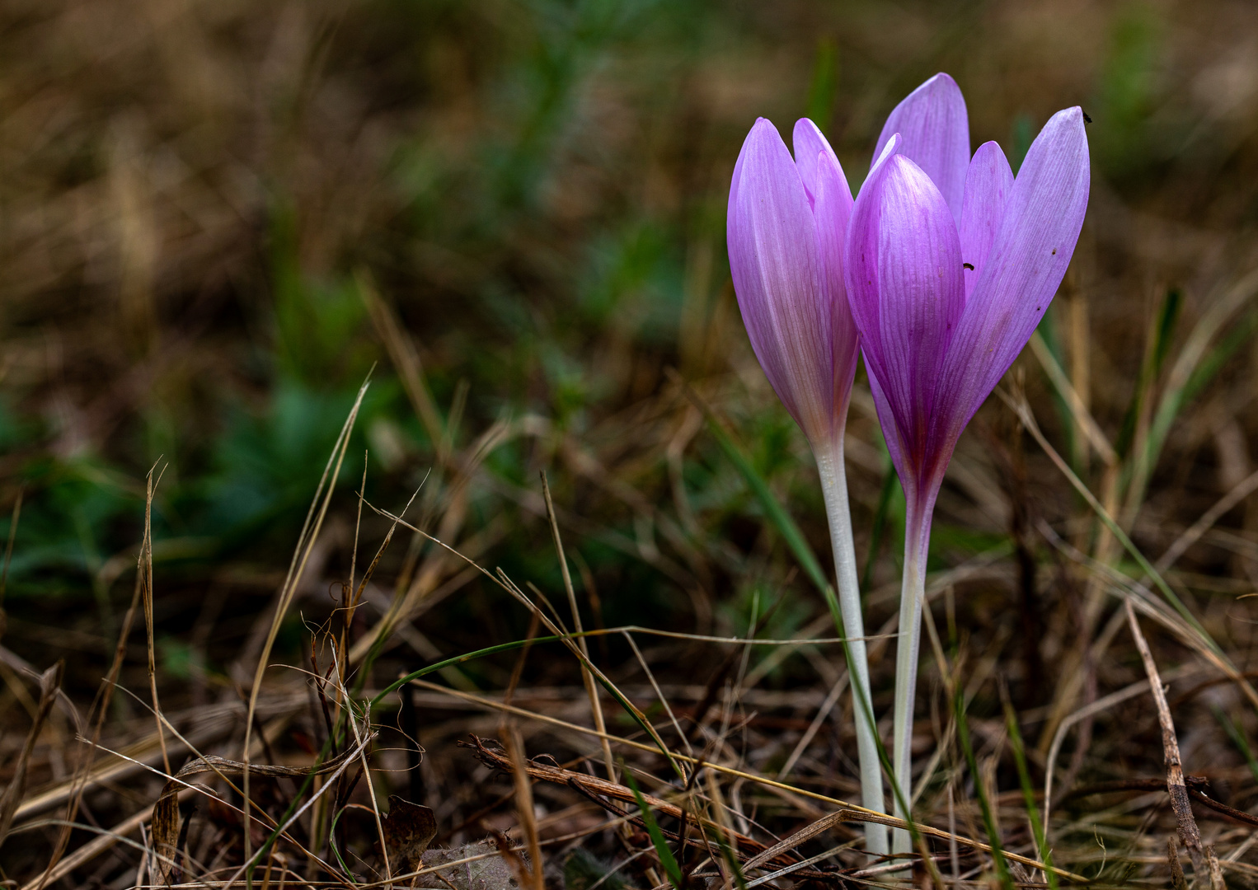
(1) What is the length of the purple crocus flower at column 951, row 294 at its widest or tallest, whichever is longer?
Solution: 4.5 inches
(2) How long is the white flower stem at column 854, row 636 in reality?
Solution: 2.7 inches
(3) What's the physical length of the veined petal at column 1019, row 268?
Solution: 2.0 inches
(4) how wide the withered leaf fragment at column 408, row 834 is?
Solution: 0.3 inches
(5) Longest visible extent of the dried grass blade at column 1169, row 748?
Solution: 1.8 inches
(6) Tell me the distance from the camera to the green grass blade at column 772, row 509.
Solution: 9.7 inches
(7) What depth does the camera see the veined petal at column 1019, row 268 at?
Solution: 7.5 inches
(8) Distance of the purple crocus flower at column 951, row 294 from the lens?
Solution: 7.5 inches
